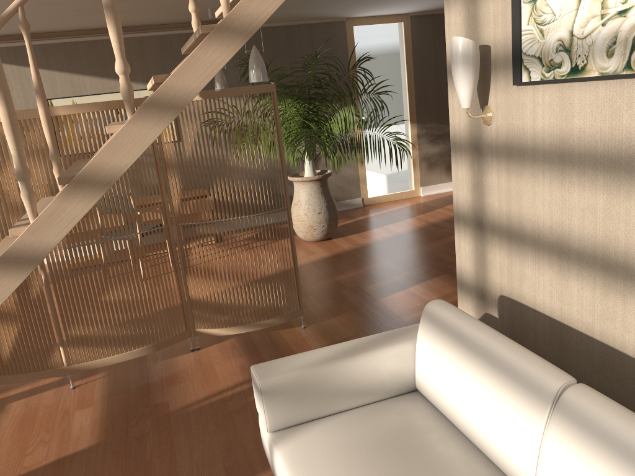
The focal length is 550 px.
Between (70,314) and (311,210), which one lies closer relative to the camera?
(70,314)

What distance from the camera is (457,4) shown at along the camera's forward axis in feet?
7.53

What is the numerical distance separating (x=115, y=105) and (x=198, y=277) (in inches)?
44.9

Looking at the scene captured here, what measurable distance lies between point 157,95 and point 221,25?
366 millimetres

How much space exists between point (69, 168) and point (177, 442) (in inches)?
54.7

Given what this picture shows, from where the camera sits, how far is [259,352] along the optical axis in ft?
11.5

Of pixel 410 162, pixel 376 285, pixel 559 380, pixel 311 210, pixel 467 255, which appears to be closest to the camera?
pixel 559 380

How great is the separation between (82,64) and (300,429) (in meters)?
5.42

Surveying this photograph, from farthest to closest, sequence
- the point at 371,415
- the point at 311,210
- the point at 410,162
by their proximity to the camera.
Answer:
the point at 410,162 > the point at 311,210 > the point at 371,415

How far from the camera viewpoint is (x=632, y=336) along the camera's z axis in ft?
5.71

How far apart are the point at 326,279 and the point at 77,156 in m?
2.33

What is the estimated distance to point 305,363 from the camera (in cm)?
208

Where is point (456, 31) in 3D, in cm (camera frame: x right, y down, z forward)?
(59, -88, 234)

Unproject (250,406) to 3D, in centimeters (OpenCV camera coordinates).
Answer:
(-36, 89, 291)

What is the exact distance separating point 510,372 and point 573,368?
540 millimetres

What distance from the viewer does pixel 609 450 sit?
1295 mm

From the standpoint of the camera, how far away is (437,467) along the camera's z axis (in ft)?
5.62

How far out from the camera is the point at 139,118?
2097mm

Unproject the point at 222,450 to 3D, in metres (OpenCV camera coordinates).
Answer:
(-0.45, 0.99, 2.57)

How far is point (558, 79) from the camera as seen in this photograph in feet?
5.94

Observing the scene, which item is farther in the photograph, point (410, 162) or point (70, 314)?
point (410, 162)

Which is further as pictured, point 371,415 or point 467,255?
point 467,255

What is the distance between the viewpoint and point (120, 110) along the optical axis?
3142 millimetres
